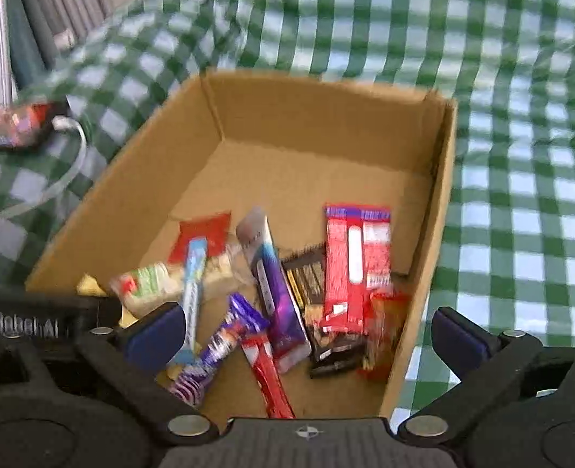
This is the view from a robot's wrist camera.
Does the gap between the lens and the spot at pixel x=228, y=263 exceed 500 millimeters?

No.

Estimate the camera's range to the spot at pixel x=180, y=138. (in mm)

Roughly 421 millimeters.

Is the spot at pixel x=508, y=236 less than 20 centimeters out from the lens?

No.

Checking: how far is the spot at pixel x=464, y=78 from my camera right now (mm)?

Close to 520 millimeters.

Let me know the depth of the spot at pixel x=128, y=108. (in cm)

Depth: 44.1 centimeters.

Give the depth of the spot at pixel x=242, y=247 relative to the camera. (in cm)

The camera is 38.9 centimeters from the spot at pixel x=242, y=247.

